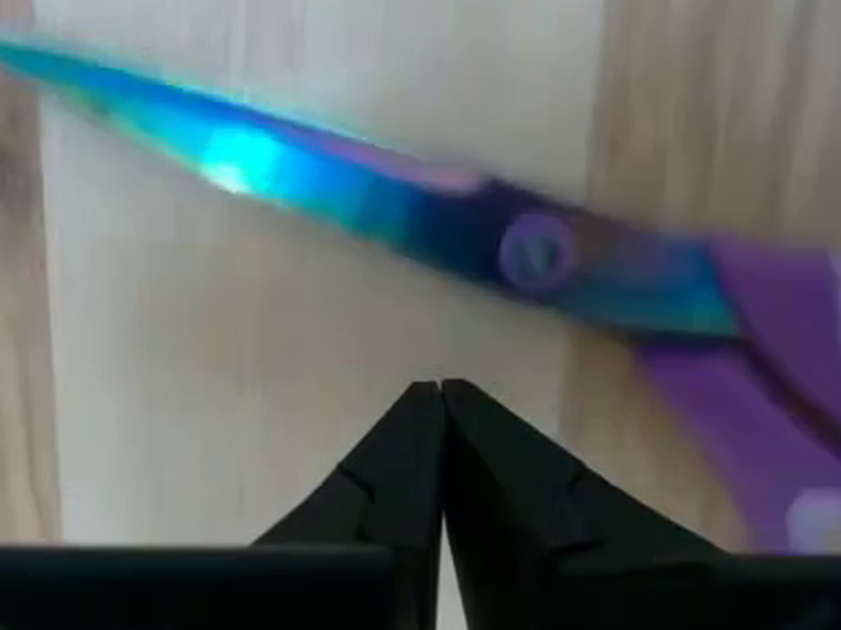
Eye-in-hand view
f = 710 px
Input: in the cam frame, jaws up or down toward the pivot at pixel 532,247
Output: Up.
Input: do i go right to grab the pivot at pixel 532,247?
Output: Yes.
